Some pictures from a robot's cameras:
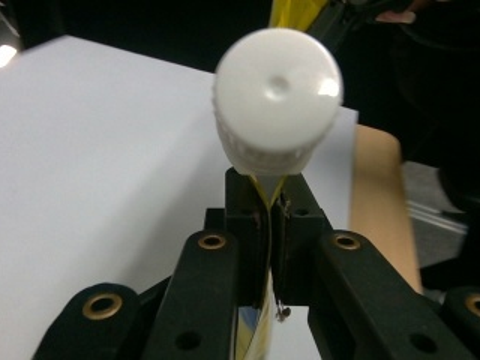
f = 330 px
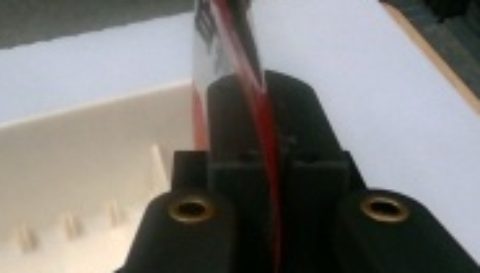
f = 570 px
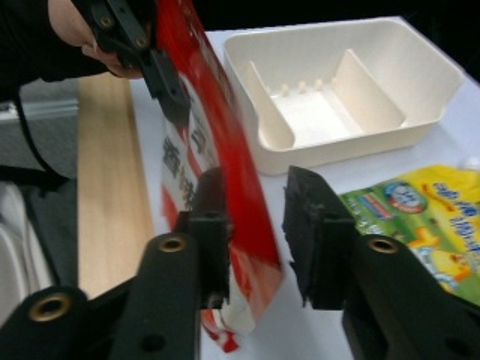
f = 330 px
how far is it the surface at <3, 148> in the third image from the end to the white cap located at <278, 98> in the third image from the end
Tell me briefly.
About 35 cm, straight-line.
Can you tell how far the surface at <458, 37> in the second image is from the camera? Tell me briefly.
The depth is 143 cm.
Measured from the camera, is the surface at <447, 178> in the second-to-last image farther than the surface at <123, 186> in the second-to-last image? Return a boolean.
True
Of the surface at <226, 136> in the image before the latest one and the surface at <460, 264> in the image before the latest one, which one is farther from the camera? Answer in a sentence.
The surface at <226, 136> in the image before the latest one is further.
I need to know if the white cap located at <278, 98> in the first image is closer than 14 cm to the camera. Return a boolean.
True
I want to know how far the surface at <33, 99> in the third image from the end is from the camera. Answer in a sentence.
The surface at <33, 99> in the third image from the end sits about 39 cm away.
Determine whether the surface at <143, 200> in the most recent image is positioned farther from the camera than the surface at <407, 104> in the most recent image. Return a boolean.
False
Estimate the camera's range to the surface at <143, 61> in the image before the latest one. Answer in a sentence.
The camera is 41 cm from the surface at <143, 61> in the image before the latest one.
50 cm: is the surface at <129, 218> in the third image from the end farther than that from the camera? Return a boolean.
False
